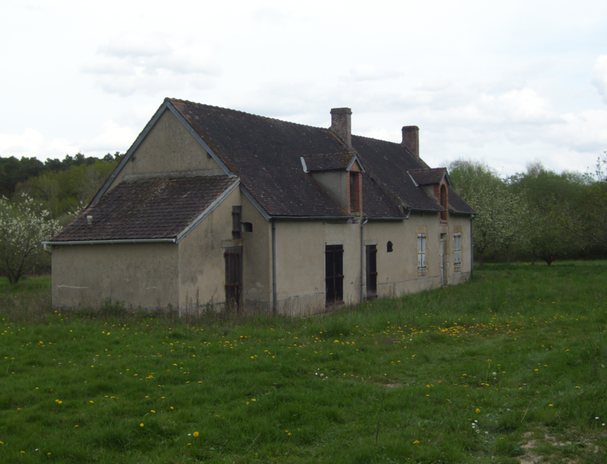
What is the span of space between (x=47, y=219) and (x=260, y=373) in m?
39.5

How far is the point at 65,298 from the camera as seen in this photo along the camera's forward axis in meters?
15.8

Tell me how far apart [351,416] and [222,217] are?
922 centimetres

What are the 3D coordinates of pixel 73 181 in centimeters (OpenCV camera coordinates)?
(-2520, -554, 6006)

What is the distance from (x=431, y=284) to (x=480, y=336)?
1269 centimetres

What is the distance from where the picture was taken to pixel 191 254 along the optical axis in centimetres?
1429

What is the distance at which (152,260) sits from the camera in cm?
1432

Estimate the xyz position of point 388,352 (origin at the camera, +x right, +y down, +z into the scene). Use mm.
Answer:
(1660, 2345, 10648)

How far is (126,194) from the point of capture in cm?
1731

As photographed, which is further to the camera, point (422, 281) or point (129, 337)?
point (422, 281)

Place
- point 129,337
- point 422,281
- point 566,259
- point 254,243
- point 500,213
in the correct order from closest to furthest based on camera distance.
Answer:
1. point 129,337
2. point 254,243
3. point 422,281
4. point 500,213
5. point 566,259

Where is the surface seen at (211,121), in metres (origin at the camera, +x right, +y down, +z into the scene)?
(-3.04, -3.67, 18.12)

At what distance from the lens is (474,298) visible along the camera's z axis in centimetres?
1970

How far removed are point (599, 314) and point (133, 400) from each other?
12.2 meters

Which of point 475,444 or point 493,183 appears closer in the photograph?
point 475,444

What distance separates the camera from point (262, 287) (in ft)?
51.6

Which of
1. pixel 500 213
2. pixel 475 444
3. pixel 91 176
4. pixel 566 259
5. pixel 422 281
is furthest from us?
pixel 91 176

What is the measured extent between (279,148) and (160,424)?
1421 cm

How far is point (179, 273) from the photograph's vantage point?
13867 mm

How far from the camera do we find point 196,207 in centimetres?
1479

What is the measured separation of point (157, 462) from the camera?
5660 millimetres

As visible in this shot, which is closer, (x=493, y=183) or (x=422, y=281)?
(x=422, y=281)

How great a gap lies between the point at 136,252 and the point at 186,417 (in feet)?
27.8
